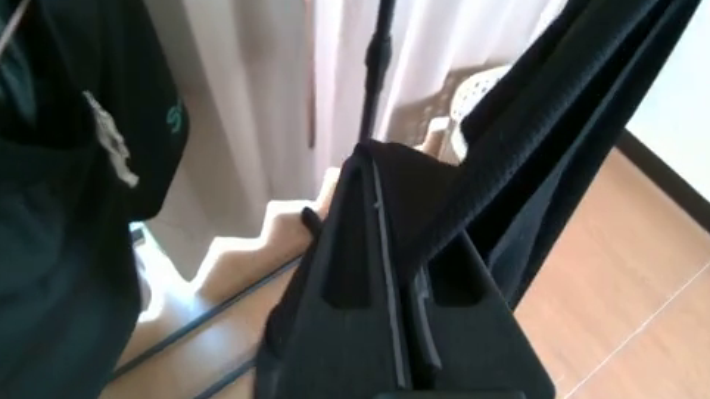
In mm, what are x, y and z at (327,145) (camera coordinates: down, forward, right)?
(-132, 1151, -67)

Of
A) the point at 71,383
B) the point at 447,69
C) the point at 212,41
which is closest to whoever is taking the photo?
the point at 71,383

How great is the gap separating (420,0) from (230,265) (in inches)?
31.94

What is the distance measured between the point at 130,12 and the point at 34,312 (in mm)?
303

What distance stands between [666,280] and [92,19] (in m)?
1.492

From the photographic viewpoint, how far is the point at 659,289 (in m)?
1.336

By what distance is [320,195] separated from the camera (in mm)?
1351

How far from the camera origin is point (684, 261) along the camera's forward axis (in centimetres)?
138.0

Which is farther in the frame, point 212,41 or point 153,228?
point 153,228

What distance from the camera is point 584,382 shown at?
1.207m

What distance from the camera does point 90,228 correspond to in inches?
16.79

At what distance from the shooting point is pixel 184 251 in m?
1.116

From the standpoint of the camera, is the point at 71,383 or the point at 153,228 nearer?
the point at 71,383

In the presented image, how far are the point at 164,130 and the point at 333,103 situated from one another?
0.459 metres

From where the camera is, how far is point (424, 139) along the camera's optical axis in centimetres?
149.0

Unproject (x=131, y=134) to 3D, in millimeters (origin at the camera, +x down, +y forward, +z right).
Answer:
(-72, 521, -246)

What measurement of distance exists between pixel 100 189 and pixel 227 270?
34.51 inches

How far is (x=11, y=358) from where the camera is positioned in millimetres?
409

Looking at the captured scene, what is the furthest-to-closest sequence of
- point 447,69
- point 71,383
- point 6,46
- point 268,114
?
1. point 447,69
2. point 268,114
3. point 71,383
4. point 6,46

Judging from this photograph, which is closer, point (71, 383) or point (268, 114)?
point (71, 383)

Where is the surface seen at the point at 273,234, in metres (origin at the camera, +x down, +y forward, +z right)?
(0.096, 1.336, -0.229)

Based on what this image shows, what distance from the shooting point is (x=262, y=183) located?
1145 mm

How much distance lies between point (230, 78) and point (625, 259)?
1.198 meters
